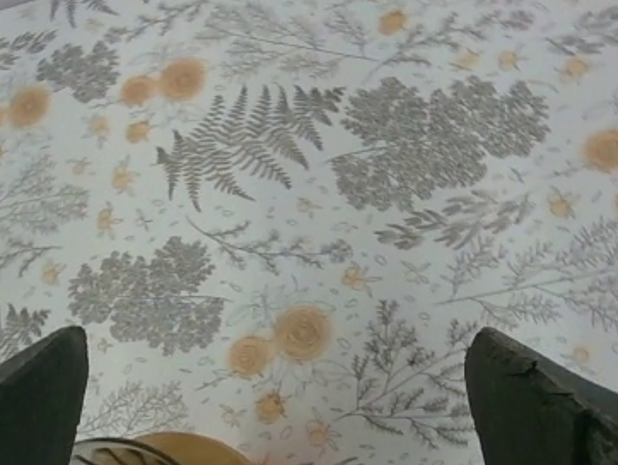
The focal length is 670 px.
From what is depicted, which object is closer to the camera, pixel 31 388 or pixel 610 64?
pixel 31 388

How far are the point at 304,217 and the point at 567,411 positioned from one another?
1.297 ft

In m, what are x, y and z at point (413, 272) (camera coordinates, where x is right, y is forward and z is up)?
(0.071, 0.458, -0.028)

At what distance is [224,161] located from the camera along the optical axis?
1.709 ft

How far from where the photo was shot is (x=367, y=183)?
1.600 ft

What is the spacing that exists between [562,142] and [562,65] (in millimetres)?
60

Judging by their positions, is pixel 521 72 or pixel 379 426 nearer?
pixel 379 426

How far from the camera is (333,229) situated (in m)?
0.481

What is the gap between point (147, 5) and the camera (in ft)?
1.939

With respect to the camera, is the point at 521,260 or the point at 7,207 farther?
the point at 7,207

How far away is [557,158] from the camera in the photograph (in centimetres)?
46.2

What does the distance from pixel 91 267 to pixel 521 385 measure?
0.452 m

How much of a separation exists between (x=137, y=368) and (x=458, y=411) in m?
0.229

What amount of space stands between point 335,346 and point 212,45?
10.78 inches

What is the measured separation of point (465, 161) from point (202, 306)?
21.4 centimetres

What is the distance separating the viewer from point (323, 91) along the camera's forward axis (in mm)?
521

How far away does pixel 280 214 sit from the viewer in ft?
1.625

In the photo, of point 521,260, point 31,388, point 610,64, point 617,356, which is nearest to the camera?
point 31,388

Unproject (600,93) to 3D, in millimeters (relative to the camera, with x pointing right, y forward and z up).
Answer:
(200, 471, 95)

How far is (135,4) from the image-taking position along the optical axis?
0.595 m

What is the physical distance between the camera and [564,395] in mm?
103

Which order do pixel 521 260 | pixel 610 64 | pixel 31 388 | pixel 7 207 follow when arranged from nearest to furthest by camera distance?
1. pixel 31 388
2. pixel 521 260
3. pixel 610 64
4. pixel 7 207

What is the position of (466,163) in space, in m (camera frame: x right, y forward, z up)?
(0.110, 0.476, 0.048)
